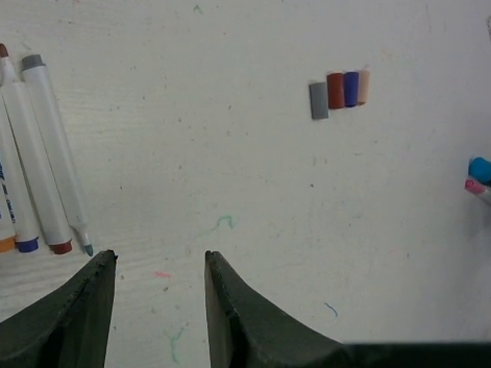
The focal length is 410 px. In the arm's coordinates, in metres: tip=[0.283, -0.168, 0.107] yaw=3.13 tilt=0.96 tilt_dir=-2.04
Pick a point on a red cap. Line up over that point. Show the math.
Red cap: pixel (62, 248)
Where the gripper would land: (81, 229)
Error right in the image ≈ -0.011 m
Error up in the image ≈ -0.009 m
Image right, in the arm's axes = (cos(yaw), sin(yaw)) = (cos(3.13), sin(3.13)) = (-1.000, 0.012)
Image up, in the arm's axes = (-sin(yaw), cos(yaw)) = (-0.012, -1.000)
Move = error right * image right + error up * image up = -0.011 * (-1.000, 0.012) + (-0.009) * (-0.012, -1.000) = (0.011, 0.009) m
Target = tip + move = (0.283, -0.168) + (0.011, 0.009) = (0.294, -0.159) m
Distance to move = sqrt(0.011^2 + 0.009^2) = 0.014 m
Lined up already (within 0.02 m)? 0.014 < 0.02, so yes
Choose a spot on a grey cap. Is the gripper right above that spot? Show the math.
Grey cap: pixel (31, 60)
Where the gripper would land: (81, 229)
Error right in the image ≈ -0.027 m
Error up in the image ≈ 0.089 m
Image right, in the arm's axes = (cos(yaw), sin(yaw)) = (cos(3.13), sin(3.13)) = (-1.000, 0.012)
Image up, in the arm's axes = (-sin(yaw), cos(yaw)) = (-0.012, -1.000)
Move = error right * image right + error up * image up = -0.027 * (-1.000, 0.012) + 0.089 * (-0.012, -1.000) = (0.026, -0.089) m
Target = tip + move = (0.283, -0.168) + (0.026, -0.089) = (0.309, -0.257) m
Distance to move = sqrt(0.026^2 + (-0.089)^2) = 0.093 m
Lined up (within 0.02 m)? 0.093 >= 0.02, so no
